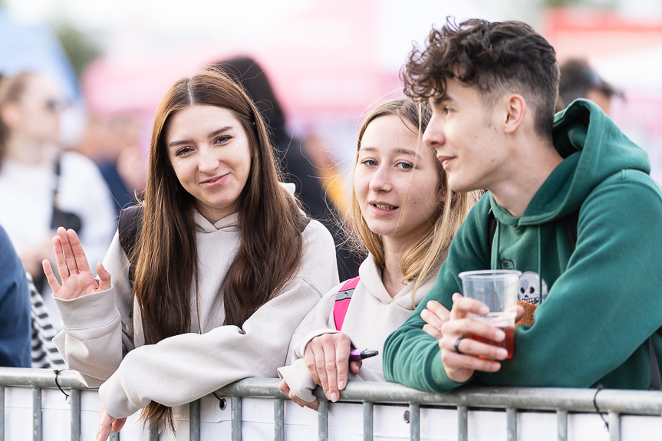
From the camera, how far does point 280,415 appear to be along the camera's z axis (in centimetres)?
472

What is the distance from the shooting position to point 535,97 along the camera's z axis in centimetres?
403

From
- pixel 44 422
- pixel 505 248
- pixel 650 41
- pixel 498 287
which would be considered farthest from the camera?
pixel 650 41

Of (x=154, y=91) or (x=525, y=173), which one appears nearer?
(x=525, y=173)

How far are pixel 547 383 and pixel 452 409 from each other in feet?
1.56

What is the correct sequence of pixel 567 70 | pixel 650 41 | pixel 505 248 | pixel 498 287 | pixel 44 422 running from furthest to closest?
1. pixel 650 41
2. pixel 567 70
3. pixel 44 422
4. pixel 505 248
5. pixel 498 287

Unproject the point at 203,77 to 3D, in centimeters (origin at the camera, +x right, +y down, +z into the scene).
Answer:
(-51, -57, 597)

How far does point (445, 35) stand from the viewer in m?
4.16

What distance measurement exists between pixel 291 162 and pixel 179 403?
3779mm

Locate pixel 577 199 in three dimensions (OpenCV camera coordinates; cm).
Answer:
(63, -5, 383)

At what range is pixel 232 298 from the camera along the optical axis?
550 centimetres

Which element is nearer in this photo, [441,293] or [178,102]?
[441,293]

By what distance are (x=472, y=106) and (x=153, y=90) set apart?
9.55 meters

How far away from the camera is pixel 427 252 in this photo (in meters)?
5.13

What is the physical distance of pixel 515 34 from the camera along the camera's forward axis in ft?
13.3

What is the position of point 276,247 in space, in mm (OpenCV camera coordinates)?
(-208, 102, 5711)

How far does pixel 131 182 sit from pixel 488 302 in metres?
9.89

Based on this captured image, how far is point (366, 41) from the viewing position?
11.8 metres

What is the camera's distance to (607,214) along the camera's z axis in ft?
12.0

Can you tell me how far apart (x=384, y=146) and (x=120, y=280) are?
135 centimetres

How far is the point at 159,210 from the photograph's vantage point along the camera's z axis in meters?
5.91

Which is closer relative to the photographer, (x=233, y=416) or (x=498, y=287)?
(x=498, y=287)

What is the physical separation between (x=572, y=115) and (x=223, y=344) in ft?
5.10
